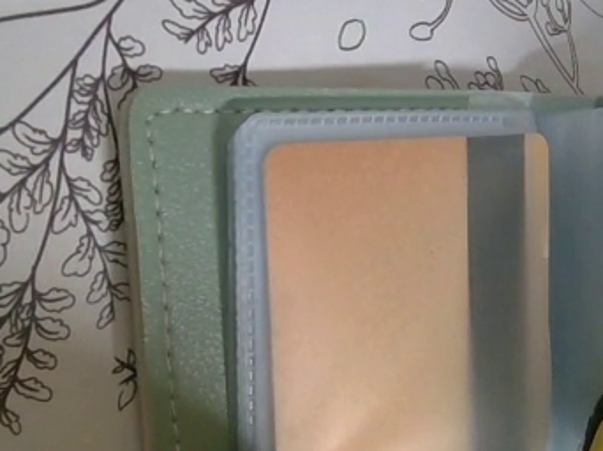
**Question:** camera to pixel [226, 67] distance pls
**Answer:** 9.5 cm

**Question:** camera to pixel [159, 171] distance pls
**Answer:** 8.6 cm

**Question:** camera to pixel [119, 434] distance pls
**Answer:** 8.6 cm

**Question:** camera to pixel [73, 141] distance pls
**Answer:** 8.2 cm

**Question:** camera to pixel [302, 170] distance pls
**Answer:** 9.6 cm

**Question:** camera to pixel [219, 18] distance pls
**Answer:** 9.4 cm

